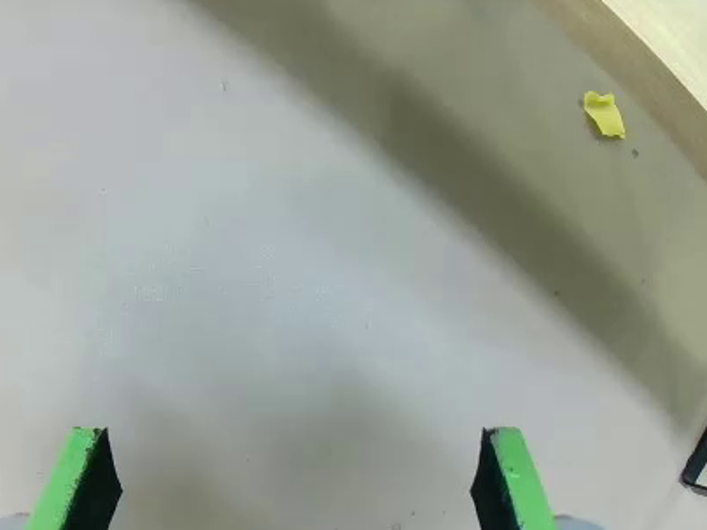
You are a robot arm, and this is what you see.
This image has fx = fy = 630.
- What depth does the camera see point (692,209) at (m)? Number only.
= 0.300
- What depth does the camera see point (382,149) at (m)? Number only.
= 0.261
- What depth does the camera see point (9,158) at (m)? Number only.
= 0.225
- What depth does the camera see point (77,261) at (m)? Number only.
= 0.229
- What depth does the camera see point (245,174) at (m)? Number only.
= 0.247
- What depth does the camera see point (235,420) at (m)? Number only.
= 0.237
